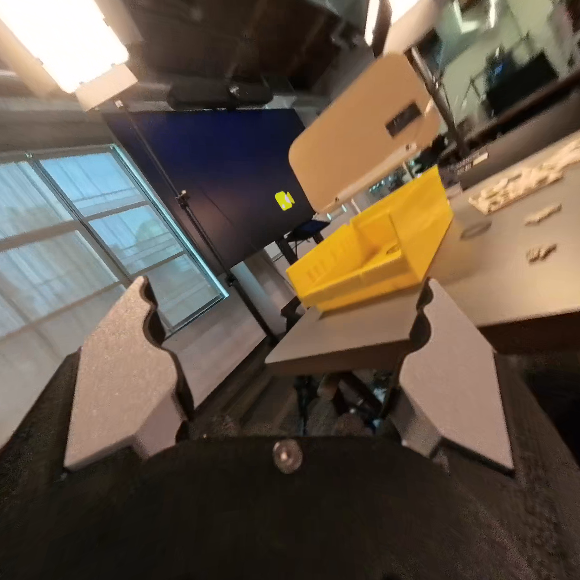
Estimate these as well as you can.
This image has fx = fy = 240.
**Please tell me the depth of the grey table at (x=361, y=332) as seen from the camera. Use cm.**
29.4 cm

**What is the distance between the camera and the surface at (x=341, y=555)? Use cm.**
3.8 cm

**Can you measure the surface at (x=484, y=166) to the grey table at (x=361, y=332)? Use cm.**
67.9 cm

